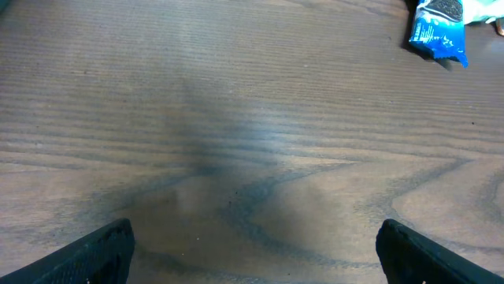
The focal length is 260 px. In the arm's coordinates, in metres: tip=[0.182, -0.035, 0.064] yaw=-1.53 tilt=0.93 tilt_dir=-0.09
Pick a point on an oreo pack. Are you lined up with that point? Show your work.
Oreo pack: pixel (438, 34)
Where the gripper would land if it went straight down: (230, 249)
Offset right in the picture ≈ 0.202 m
Offset up in the picture ≈ 0.207 m
Picture right, in the arm's axes = (cos(yaw), sin(yaw)) = (cos(-1.53), sin(-1.53)) = (0.041, -0.999)
Picture up, in the arm's axes = (-sin(yaw), cos(yaw)) = (0.999, 0.041)
Move = offset right * picture right + offset up * picture up = 0.202 * (0.041, -0.999) + 0.207 * (0.999, 0.041) = (0.215, -0.193) m
Target = tip + move = (0.182, -0.035) + (0.215, -0.193) = (0.397, -0.228) m
Distance to move = sqrt(0.215^2 + (-0.193)^2) = 0.289 m
Lined up (within 0.02 m)? 0.289 >= 0.02, so no
